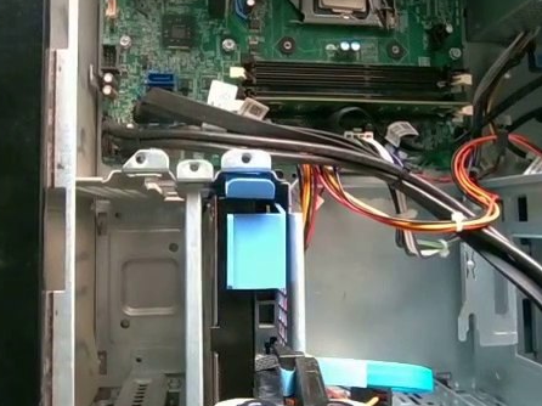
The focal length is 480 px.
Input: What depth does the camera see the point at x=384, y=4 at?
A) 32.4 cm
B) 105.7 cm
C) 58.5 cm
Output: A
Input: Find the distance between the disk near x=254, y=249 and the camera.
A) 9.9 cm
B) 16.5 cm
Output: B
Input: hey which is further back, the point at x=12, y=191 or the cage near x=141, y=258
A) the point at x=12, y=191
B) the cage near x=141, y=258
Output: B
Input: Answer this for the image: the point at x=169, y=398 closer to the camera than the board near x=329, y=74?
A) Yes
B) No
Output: A
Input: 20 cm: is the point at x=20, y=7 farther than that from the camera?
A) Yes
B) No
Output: B
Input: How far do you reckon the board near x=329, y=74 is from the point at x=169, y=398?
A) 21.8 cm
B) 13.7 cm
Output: A
